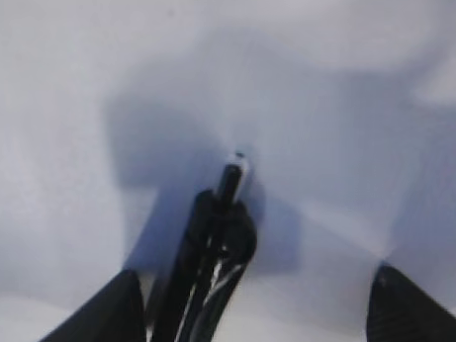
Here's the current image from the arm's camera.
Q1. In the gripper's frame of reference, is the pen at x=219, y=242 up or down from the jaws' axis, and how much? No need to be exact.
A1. In the gripper's frame, the pen at x=219, y=242 sits relative to its pointing line, up or down, at 2 cm up.

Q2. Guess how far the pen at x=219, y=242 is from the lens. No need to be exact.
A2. The photo places the pen at x=219, y=242 at a depth of 11 cm.

